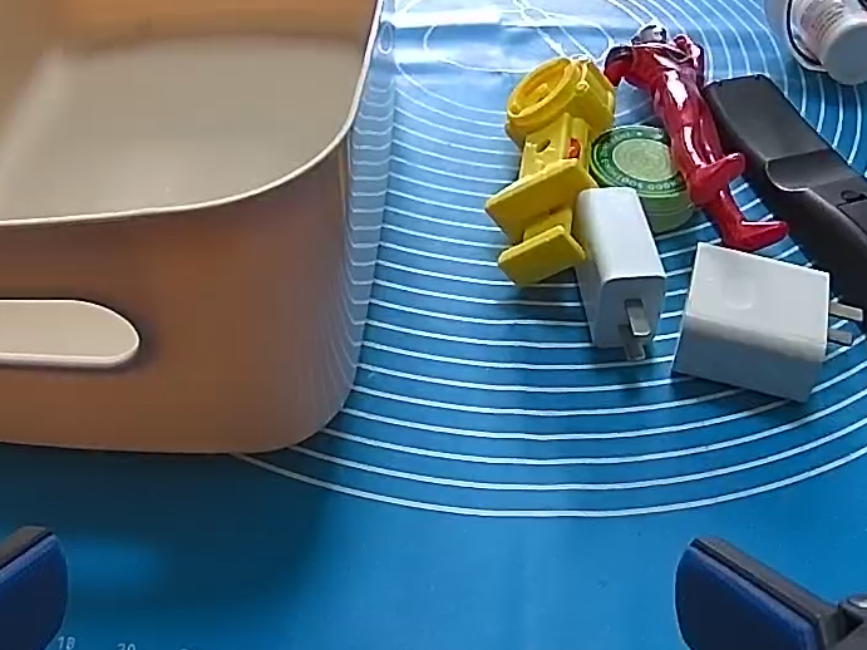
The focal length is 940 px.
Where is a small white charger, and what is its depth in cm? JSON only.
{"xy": [620, 271], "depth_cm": 30.2}
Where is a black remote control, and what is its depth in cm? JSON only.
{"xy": [835, 220], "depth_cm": 33.8}
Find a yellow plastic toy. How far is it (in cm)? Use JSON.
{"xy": [552, 168], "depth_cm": 33.7}
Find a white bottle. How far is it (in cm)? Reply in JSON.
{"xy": [841, 26], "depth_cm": 39.9}
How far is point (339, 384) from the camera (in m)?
0.292
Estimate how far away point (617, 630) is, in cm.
25.5
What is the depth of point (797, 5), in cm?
43.1
